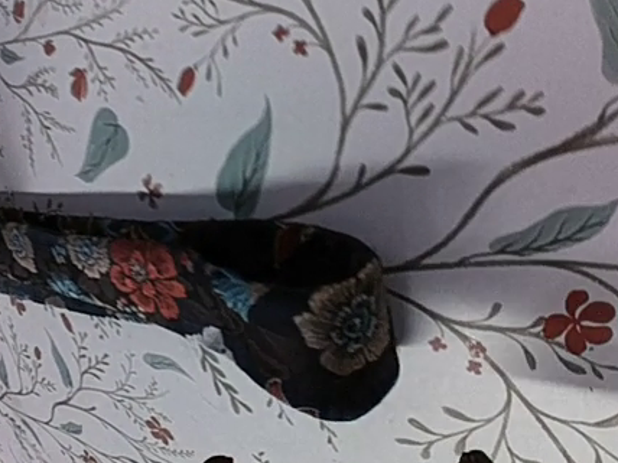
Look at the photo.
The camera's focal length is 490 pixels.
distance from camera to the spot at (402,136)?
10.5 centimeters
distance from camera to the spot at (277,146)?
12.1 centimeters
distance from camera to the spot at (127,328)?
17.5 centimeters
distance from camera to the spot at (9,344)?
24.4 centimeters
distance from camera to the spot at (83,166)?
16.2 centimeters
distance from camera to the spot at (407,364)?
12.0 centimeters
